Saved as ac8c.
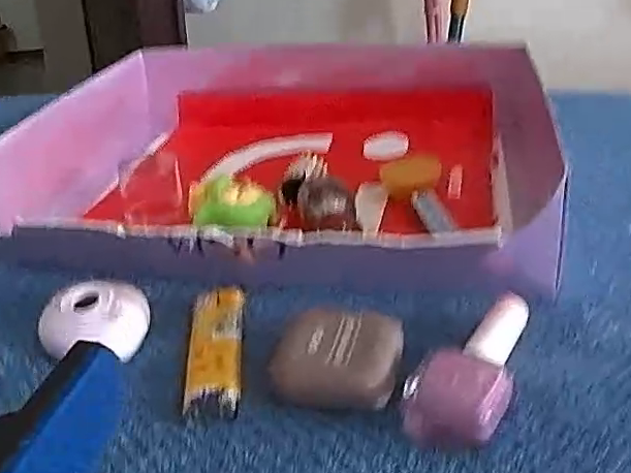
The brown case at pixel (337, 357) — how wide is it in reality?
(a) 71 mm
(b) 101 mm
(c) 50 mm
c

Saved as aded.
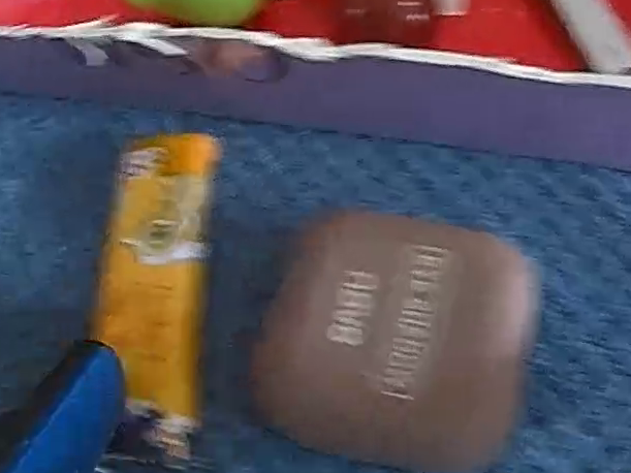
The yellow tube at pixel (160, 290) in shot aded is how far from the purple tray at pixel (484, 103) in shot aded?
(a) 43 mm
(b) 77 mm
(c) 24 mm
b

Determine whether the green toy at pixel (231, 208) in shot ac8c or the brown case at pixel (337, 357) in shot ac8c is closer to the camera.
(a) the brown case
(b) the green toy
a

